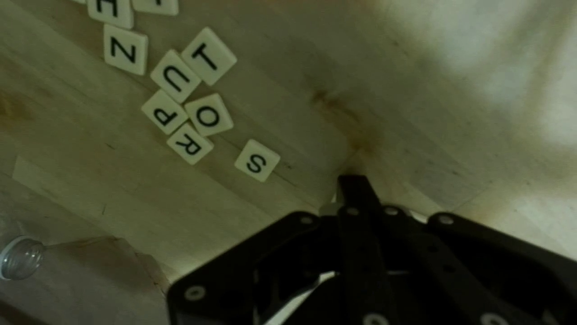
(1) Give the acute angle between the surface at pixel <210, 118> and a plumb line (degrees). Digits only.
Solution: 88
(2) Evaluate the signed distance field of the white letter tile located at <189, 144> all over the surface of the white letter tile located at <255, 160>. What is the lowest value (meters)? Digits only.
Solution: 0.014
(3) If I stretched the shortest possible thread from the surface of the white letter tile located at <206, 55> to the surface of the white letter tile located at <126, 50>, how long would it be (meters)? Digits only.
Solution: 0.016
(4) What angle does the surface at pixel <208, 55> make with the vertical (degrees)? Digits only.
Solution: 88
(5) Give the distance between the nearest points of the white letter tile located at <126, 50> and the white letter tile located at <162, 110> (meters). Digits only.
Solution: 0.010
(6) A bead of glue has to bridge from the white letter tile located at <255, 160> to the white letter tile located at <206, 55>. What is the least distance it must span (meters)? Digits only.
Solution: 0.033
